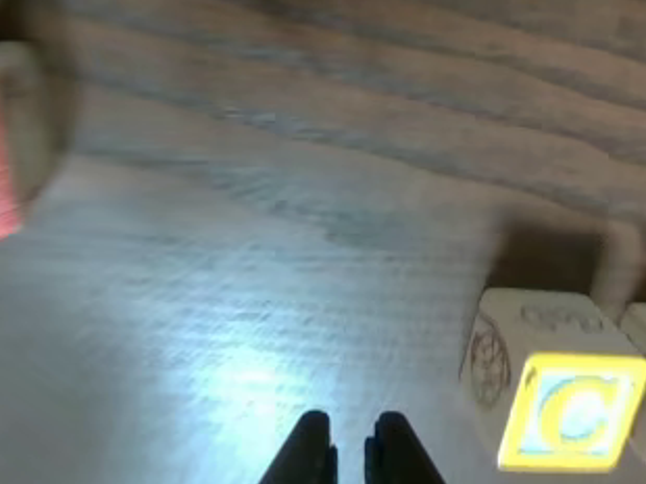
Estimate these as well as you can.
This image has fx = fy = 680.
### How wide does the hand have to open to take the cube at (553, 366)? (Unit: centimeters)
Looks like 4.3 centimetres.

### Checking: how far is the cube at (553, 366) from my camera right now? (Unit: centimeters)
Looks like 14.4 centimetres.

